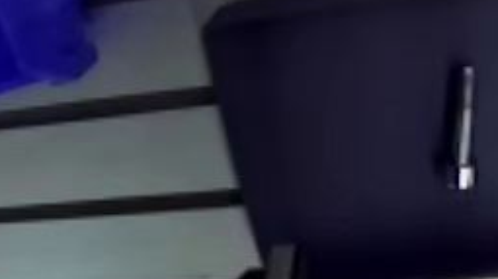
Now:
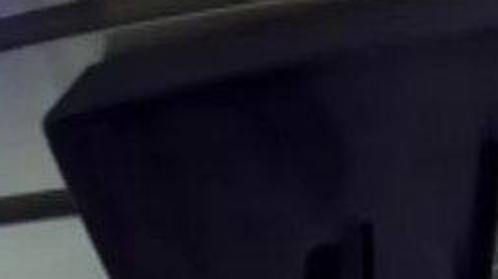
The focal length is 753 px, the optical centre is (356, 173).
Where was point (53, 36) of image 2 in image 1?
out of view
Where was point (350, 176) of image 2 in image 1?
[372, 81]
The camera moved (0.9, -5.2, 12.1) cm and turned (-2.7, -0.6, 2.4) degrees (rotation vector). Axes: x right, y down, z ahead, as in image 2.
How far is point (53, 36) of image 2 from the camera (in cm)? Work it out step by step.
In image 1: out of view, so can't triangulate
Depth ~ 17.4 cm
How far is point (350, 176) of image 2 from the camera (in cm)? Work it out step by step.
In image 1: (372, 81)
Lens distortion: small
Without the rotation = (372, 81) rotated by (2.7, 0.6, -2.4) degrees = (375, 44)
Disparity in y = 44 - 176 = -132 px
Pixels from centre = 44 - 173 = -129 px
Depth = (focal length * move down - pixels from centre * move ahead) / disparity = (753 * (-5.2) - (-129) * 12.1) / (-132) = (-3915.6 - (-1560.9)) / (-132) = -2354.7 / (-132) = 17.8 cm
